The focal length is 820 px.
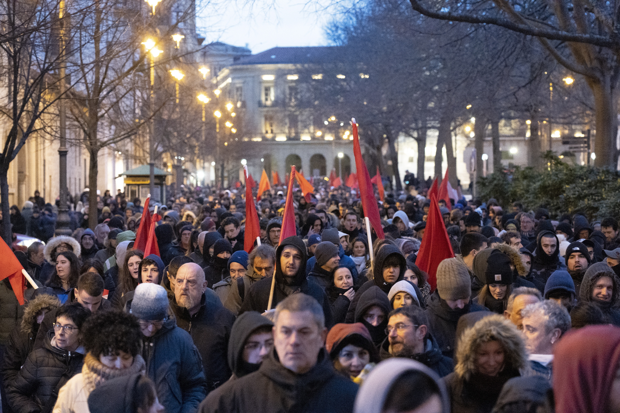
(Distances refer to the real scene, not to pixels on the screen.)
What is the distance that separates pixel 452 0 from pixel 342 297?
10513 millimetres

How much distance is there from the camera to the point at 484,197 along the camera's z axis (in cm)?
2897

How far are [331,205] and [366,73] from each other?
70.7ft

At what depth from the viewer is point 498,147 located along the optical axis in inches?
1425

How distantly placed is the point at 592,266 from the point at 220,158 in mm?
59199

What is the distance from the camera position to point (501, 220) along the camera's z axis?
1446 centimetres

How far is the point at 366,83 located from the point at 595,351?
39.3m

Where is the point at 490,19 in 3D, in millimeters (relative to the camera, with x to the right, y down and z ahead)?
(2728, -2831, 12398)

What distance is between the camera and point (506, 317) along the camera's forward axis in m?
5.43

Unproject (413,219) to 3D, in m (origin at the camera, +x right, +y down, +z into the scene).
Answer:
(2.19, 0.28, 17.44)

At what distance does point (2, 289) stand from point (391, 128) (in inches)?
1492

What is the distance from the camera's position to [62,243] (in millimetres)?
9375

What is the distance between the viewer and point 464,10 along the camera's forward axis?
55.7 feet

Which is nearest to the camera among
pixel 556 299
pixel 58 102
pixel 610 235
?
pixel 556 299

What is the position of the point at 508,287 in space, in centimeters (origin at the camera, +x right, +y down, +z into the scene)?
(165, 67, 680)

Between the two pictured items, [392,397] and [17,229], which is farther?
[17,229]

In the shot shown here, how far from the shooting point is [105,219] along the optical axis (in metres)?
18.2

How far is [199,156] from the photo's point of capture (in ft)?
194

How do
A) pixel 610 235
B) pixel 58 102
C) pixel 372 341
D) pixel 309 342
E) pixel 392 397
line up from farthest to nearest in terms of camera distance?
pixel 58 102 > pixel 610 235 > pixel 372 341 > pixel 309 342 > pixel 392 397

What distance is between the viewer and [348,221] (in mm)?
12195

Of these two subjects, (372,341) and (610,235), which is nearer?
(372,341)

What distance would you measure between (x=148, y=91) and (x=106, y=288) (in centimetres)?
1781

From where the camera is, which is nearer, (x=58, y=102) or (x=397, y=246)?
(x=397, y=246)
